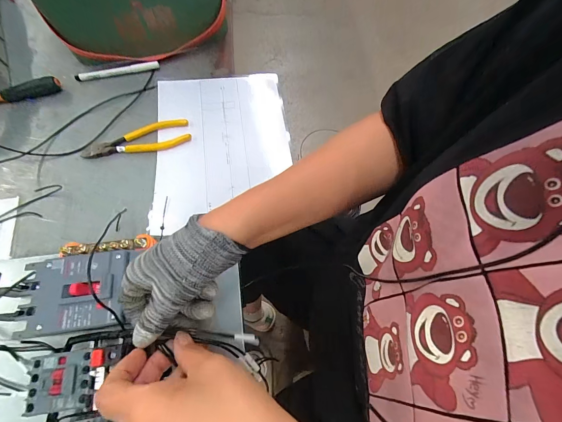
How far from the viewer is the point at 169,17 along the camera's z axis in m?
0.462

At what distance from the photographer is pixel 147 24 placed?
0.455 meters

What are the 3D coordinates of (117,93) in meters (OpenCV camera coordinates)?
(-0.282, -0.203, 0.470)

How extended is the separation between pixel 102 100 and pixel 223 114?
0.203 meters

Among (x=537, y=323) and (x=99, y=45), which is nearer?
(x=537, y=323)

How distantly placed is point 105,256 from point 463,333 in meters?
0.319

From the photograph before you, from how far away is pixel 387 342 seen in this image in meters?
0.210

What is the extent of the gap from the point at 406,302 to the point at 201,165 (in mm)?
348

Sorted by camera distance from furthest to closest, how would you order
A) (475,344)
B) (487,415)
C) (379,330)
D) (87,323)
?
(87,323), (379,330), (475,344), (487,415)

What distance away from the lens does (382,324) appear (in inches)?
8.58

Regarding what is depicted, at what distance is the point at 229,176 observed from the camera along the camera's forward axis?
1.382ft

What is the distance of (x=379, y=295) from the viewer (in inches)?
8.80

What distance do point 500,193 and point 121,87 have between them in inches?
21.81

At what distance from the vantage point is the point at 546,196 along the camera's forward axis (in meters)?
0.130

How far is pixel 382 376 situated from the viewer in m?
0.207

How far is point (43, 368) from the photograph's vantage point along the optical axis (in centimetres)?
23.9

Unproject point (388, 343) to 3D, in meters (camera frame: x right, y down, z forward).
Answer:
(0.083, 0.101, 0.209)

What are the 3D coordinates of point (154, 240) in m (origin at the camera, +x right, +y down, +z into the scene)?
(-0.161, 0.037, 0.346)

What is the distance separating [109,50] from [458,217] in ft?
1.841

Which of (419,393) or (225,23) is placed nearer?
(419,393)

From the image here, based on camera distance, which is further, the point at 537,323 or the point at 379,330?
the point at 379,330

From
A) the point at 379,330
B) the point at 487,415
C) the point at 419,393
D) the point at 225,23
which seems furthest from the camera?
the point at 225,23

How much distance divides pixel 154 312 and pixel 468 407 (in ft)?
0.706
